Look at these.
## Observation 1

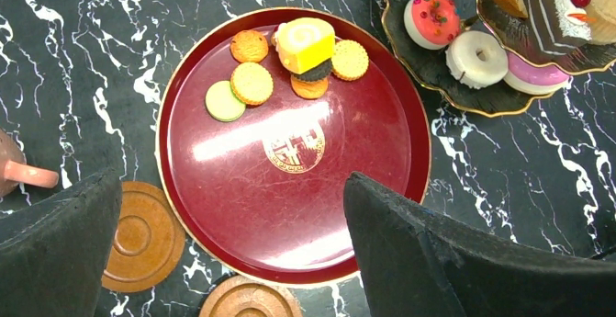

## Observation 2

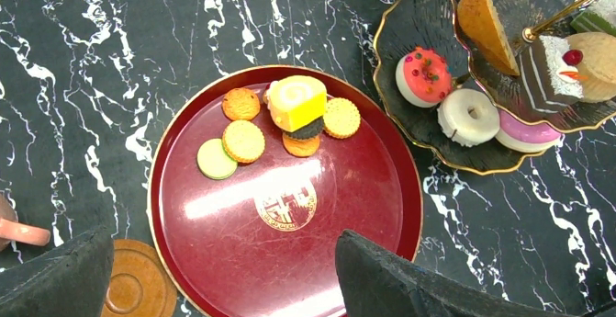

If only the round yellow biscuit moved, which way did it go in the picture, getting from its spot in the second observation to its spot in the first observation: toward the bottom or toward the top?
Toward the top
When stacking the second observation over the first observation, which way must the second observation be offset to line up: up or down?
Up
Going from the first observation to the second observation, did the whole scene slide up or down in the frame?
Down
